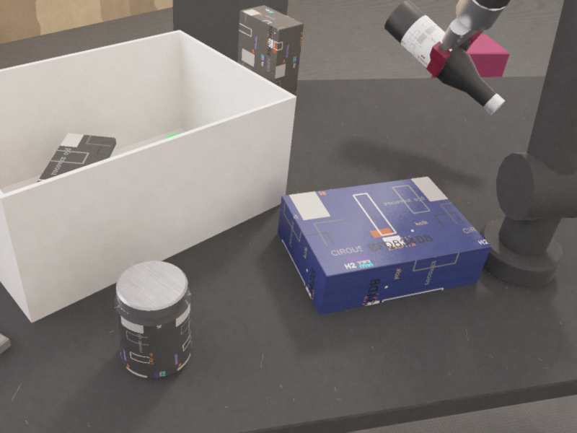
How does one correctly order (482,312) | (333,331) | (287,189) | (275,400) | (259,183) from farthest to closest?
(287,189)
(259,183)
(482,312)
(333,331)
(275,400)

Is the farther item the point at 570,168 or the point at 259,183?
the point at 259,183

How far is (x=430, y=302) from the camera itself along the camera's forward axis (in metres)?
0.74

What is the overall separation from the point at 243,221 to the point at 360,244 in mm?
190

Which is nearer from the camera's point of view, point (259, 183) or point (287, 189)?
point (259, 183)

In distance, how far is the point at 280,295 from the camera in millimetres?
728

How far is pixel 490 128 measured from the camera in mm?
1125

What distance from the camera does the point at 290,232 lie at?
0.77 m

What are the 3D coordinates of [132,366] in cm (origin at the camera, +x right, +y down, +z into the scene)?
(-15.8, 15.2, 60.6)

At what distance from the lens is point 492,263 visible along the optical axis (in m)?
0.78

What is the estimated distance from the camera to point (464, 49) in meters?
0.99

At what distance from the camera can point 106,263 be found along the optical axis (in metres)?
0.69

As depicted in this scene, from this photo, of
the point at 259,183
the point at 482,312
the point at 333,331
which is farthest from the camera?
the point at 259,183

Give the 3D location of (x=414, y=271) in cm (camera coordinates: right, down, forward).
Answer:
(15.1, 6.6, 71.8)

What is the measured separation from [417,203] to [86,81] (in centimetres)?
49.2

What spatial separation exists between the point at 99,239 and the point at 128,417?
197 millimetres

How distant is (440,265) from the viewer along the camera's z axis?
0.73m

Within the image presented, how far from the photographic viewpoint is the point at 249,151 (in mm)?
766

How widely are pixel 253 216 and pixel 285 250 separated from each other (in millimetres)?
81

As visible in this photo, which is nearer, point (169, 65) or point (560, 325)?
point (560, 325)

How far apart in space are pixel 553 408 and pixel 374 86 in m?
1.02

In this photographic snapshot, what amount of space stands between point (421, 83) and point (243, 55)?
15.67 inches

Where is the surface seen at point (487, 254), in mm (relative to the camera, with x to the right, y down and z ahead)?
(248, 47, 746)
